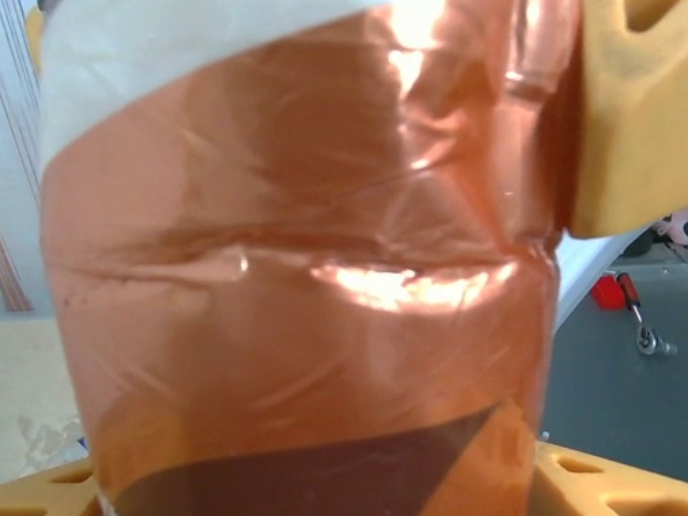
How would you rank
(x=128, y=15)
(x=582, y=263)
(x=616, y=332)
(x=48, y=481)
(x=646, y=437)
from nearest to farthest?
(x=128, y=15), (x=48, y=481), (x=582, y=263), (x=646, y=437), (x=616, y=332)

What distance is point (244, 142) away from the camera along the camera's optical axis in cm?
4.5

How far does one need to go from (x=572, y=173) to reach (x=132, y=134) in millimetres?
41

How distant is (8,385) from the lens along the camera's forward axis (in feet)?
1.858

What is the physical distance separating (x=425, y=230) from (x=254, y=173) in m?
0.016

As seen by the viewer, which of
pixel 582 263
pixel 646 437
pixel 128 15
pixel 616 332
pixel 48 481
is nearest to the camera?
pixel 128 15

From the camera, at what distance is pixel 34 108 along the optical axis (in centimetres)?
56.6

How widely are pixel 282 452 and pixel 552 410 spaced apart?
621mm

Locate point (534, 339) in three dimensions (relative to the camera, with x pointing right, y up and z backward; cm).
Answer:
(2.0, -0.9, -5.8)

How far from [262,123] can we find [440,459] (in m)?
0.037

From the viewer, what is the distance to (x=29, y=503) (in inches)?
2.70

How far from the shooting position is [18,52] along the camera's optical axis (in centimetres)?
53.1

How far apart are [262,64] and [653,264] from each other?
3.011ft

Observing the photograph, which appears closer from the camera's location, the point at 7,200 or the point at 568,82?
the point at 568,82

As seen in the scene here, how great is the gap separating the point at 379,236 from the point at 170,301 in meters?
0.020

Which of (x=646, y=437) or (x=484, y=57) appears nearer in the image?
(x=484, y=57)

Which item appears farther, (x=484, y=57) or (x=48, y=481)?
(x=48, y=481)

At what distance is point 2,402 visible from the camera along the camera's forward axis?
55.0 centimetres

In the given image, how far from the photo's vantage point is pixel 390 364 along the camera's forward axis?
0.050 meters

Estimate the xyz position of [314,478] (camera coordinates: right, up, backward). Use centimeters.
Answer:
(-0.3, -2.1, -5.1)

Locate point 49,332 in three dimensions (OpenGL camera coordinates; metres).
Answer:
(-0.364, -0.093, -0.634)

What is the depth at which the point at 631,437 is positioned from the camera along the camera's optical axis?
0.576m

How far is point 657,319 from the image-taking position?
2.389ft
